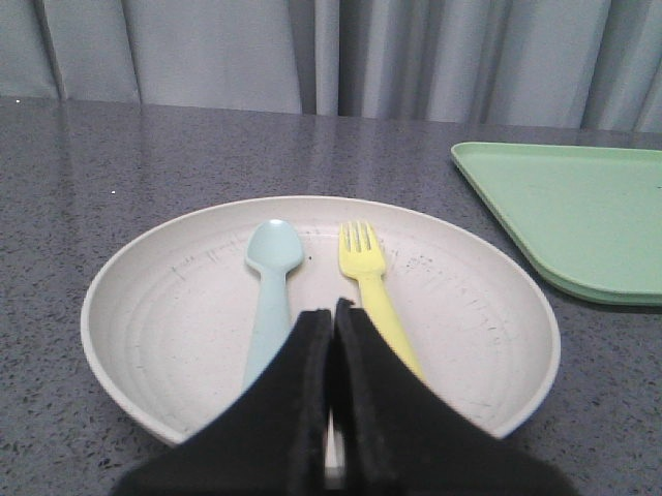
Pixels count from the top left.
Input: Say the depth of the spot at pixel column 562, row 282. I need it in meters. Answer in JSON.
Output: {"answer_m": 0.281}
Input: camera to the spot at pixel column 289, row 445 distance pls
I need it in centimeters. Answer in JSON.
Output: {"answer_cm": 6.4}
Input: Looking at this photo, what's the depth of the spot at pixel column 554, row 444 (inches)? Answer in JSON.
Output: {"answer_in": 7.6}
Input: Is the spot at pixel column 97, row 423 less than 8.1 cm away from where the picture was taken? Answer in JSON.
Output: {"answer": false}
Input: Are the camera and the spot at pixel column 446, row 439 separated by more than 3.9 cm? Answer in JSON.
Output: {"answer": true}
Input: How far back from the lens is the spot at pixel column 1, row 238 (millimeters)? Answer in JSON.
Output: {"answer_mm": 307}
